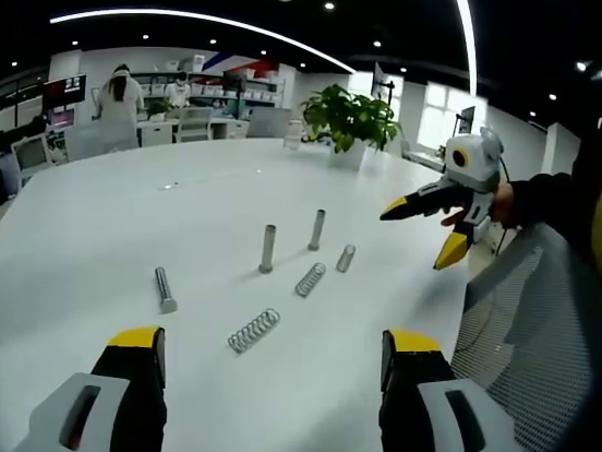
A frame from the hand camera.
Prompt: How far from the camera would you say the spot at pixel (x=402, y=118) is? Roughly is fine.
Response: About 469 centimeters.

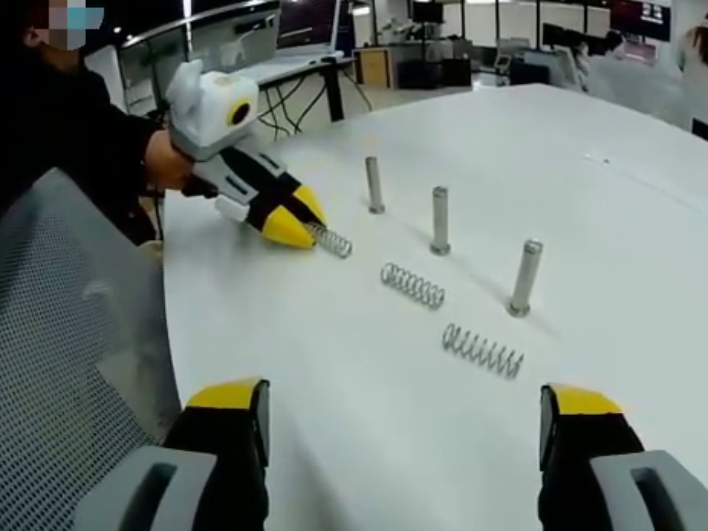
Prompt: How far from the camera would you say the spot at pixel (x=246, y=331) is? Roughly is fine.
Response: About 23 centimeters.

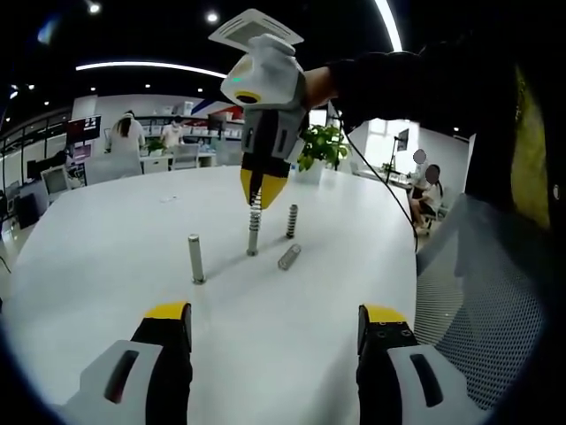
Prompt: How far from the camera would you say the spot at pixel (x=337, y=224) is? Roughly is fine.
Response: About 41 centimeters.

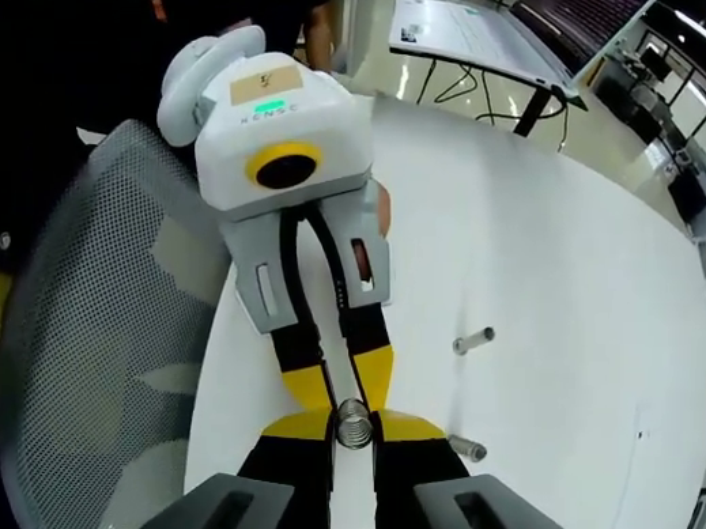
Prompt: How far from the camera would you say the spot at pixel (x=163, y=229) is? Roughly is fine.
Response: About 22 centimeters.

